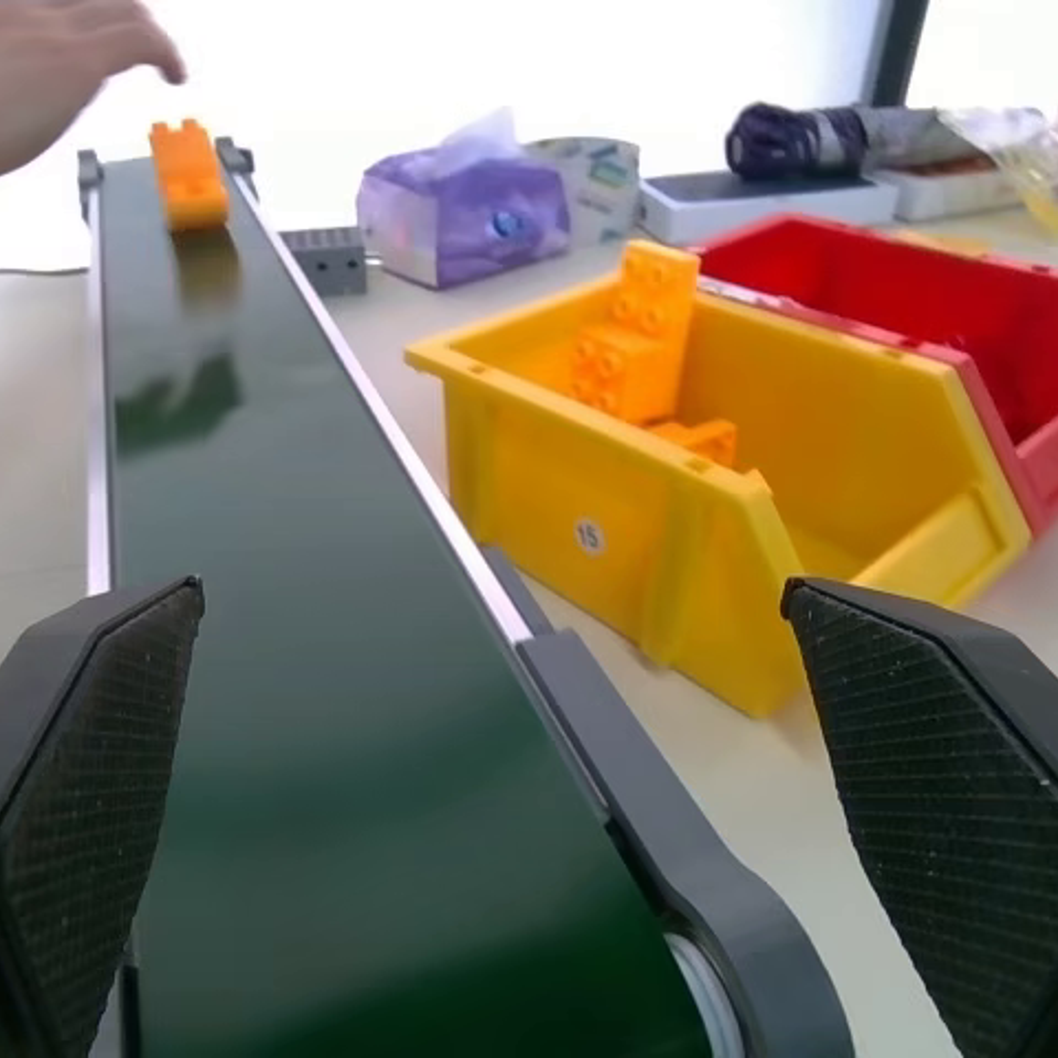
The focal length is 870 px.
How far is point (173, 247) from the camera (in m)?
0.445
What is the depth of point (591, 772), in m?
0.155
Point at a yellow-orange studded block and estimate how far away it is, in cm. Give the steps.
Pixel: (186, 159)
Edges: (160, 180), (218, 168)
Apparent size = √((218 − 160)² + (180 − 168)²) = 59 px
True size ≈ 3.2 cm
Depth = focal length × true size / apparent size = 870 × 3.2 / 59 = 47.2 cm
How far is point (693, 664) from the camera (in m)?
0.271
